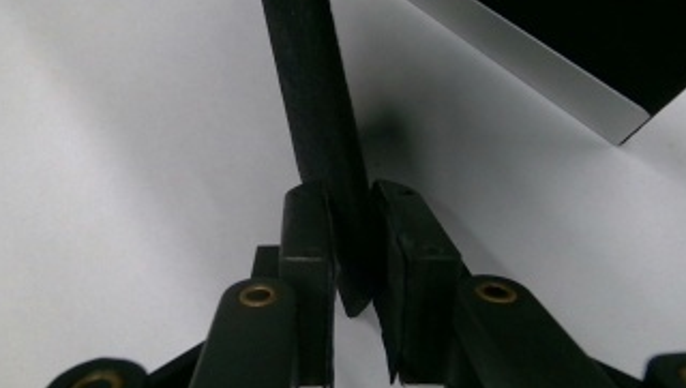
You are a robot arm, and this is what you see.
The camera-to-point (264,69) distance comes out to 15.6 cm.
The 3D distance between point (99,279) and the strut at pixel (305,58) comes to 10.3 cm.
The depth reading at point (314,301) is 7.3 cm.
